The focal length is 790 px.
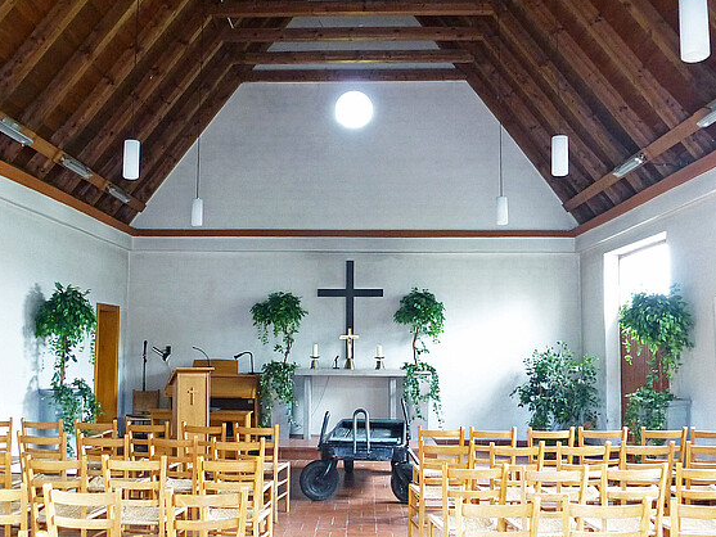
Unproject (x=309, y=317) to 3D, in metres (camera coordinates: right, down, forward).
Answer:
(-0.86, 0.87, 13.88)

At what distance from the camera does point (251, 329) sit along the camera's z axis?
13.8m

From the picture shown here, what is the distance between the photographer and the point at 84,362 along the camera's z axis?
11.8m

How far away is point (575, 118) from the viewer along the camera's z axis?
1095 cm

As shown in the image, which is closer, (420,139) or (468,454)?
(468,454)

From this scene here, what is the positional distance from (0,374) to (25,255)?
1601mm

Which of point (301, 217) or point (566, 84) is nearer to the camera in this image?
point (566, 84)

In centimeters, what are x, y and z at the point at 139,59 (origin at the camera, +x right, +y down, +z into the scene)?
(-276, -264, 995)

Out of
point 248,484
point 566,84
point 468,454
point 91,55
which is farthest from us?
point 566,84

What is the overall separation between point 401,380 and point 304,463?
2.51 meters

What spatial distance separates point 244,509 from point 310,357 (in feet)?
31.2

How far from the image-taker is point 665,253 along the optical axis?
37.8 feet

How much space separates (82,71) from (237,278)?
18.6 feet

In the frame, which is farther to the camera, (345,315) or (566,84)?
(345,315)

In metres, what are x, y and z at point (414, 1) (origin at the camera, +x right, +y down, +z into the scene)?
(0.77, -3.65, 10.89)

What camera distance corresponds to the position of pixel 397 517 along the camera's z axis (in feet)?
25.8

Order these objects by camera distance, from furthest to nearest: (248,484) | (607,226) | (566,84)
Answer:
(607,226)
(566,84)
(248,484)

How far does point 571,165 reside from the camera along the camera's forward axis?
12.3m

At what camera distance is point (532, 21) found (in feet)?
33.6

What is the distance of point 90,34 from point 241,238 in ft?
18.0

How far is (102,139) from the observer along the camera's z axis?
1064cm

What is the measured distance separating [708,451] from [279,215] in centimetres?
894

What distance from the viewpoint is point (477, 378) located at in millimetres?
13762
